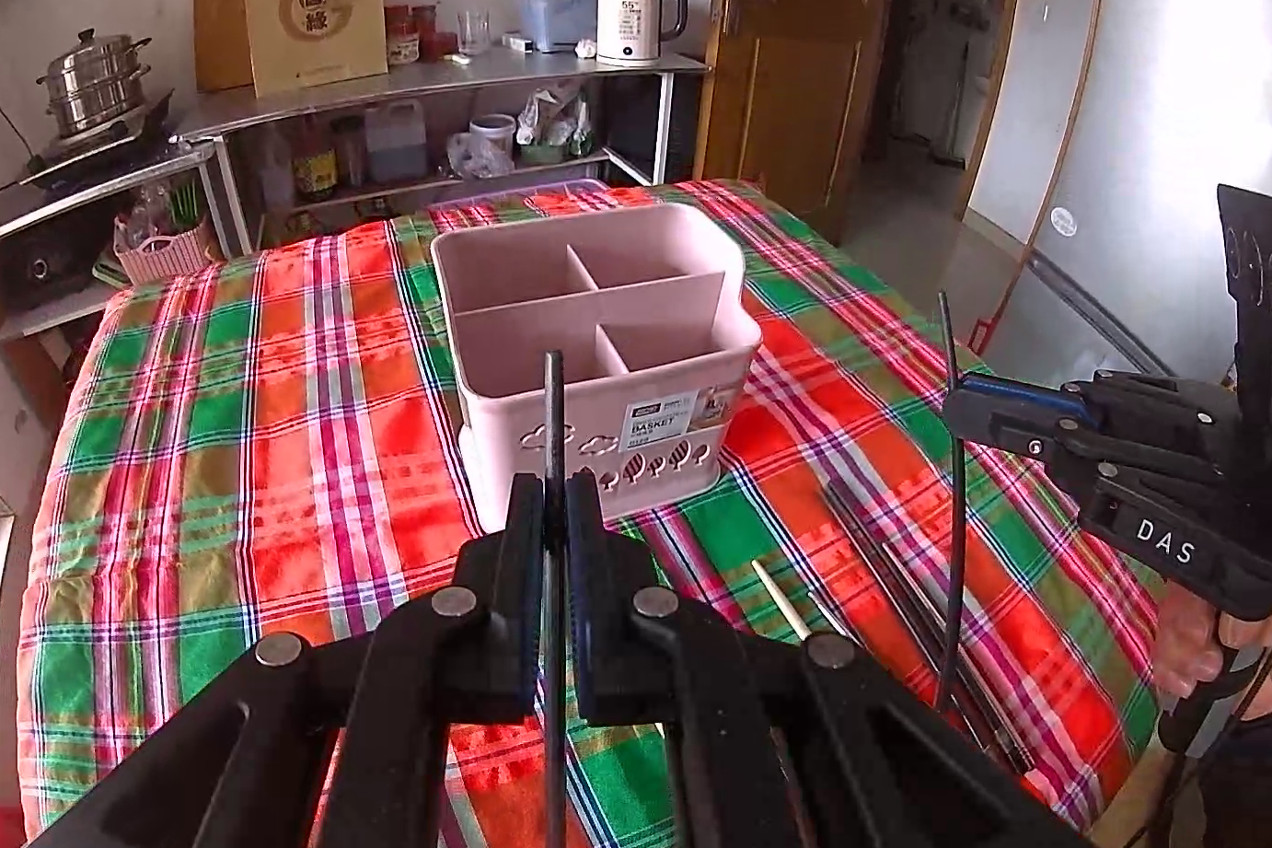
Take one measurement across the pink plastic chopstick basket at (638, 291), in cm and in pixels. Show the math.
Physical size ~ 16.8 cm
Opposite edges: (584, 214), (628, 513)
Size in pixels = sqrt((628 - 584)**2 + (513 - 214)**2) = 302 px
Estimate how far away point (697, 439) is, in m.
0.297
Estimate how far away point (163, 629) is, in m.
0.227
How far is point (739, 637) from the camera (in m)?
0.071
